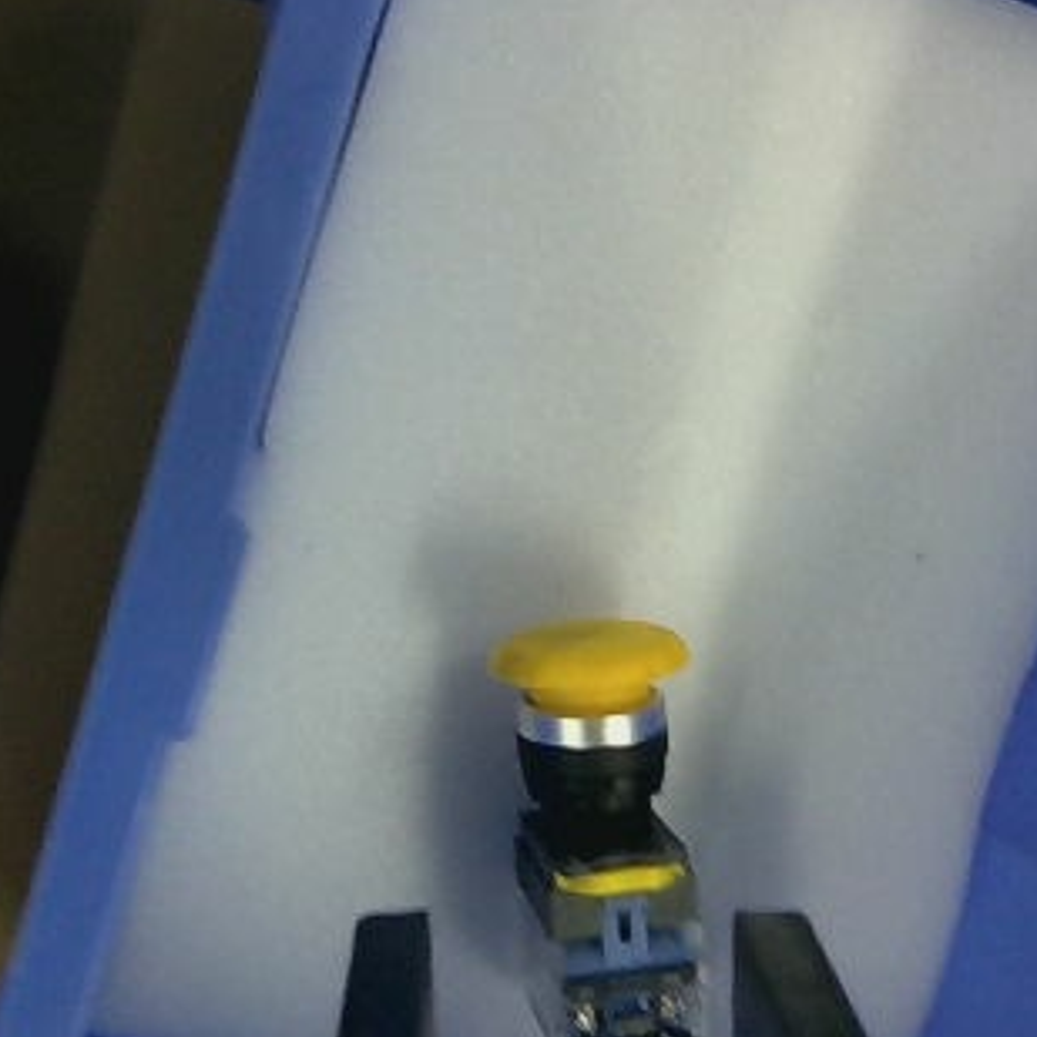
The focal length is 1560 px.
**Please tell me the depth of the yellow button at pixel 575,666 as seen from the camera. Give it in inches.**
~11.5 in

